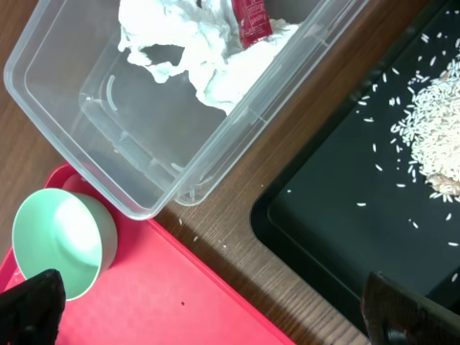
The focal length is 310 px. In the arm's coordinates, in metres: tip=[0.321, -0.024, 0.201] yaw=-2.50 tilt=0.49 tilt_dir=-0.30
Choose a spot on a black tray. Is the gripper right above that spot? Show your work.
Black tray: at (337, 240)
Spot straight below the gripper: (280, 201)
Gap right in the picture ≈ 0.051 m
Gap up in the picture ≈ -0.033 m
Picture right, in the arm's axes = (cos(yaw), sin(yaw)) = (cos(-2.50), sin(-2.50)) = (-0.801, -0.598)
Picture up, in the arm's axes = (-sin(yaw), cos(yaw)) = (0.598, -0.801)
Move = gap right · picture right + gap up · picture up = 0.051 · (-0.801, -0.598) + (-0.033) · (0.598, -0.801) = (-0.061, -0.004) m
Target = tip + move = (0.321, -0.024) + (-0.061, -0.004) = (0.260, -0.028) m
Length of the move = √((-0.061)² + (-0.004)²) = 0.061 m
Lined up (within 0.02 m)? 0.061 ≥ 0.02, so no
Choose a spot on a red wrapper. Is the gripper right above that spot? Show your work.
Red wrapper: at (259, 28)
Spot straight below the gripper: (280, 201)
Gap right in the picture ≈ -0.015 m
Gap up in the picture ≈ 0.147 m
Picture right, in the arm's axes = (cos(yaw), sin(yaw)) = (cos(-2.50), sin(-2.50)) = (-0.801, -0.598)
Picture up, in the arm's axes = (-sin(yaw), cos(yaw)) = (0.598, -0.801)
Move = gap right · picture right + gap up · picture up = -0.015 · (-0.801, -0.598) + 0.147 · (0.598, -0.801) = (0.100, -0.109) m
Target = tip + move = (0.321, -0.024) + (0.100, -0.109) = (0.421, -0.133) m
Length of the move = √(0.100² + (-0.109)²) = 0.148 m
Lined up (within 0.02 m)? 0.148 ≥ 0.02, so no
